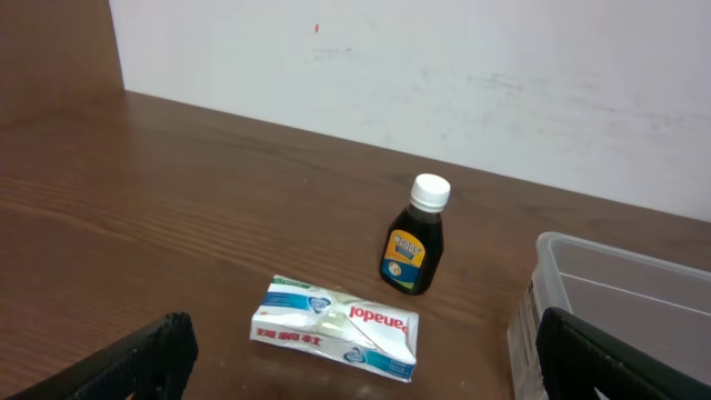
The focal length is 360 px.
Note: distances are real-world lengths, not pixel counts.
The spot at pixel (x=502, y=218) and the spot at pixel (x=186, y=221) sit about 39 cm from each other.
The camera is separated from the spot at pixel (x=76, y=160) by 45 cm.
Looking through the camera, the spot at pixel (x=186, y=221) is about 38 cm away.
Of the pair the spot at pixel (x=383, y=380) and the spot at pixel (x=502, y=218), the one farther out is the spot at pixel (x=502, y=218).
The straight-line distance between the spot at pixel (x=291, y=323) and the spot at pixel (x=76, y=160) is 39 cm.
